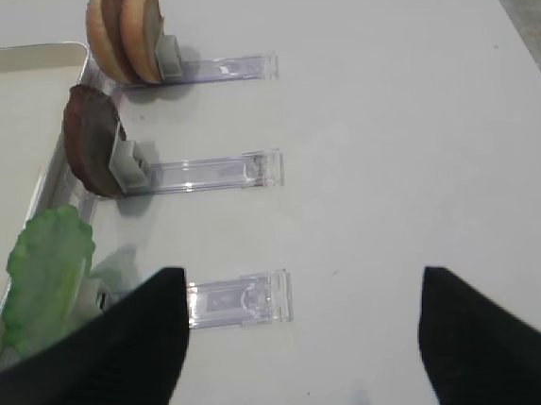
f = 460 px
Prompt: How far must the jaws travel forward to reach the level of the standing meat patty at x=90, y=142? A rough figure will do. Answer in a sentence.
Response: In the pointing direction, the distance still to close between the jaws and the standing meat patty at x=90, y=142 is 24 cm.

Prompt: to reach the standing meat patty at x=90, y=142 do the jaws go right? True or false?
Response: False

